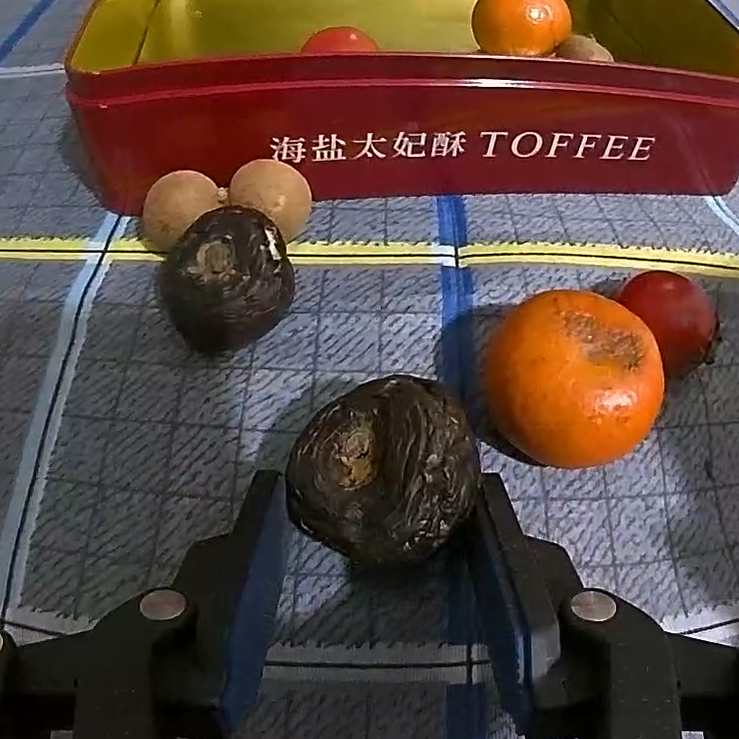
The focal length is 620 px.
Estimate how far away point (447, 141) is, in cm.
17.3
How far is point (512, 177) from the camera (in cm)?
18.7
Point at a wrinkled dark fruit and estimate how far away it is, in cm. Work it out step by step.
Location: (384, 470)
Opposite edges: (323, 543), (452, 395)
Size in the image = √((452 - 323)² + (543 - 395)²) = 196 px
Actual size ≈ 3.8 cm
Depth = focal length · actual size / size in the image = 620 · 3.8 / 196 = 12.0 cm
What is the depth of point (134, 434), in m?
0.139
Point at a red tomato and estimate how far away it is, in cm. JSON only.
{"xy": [679, 313], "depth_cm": 14.0}
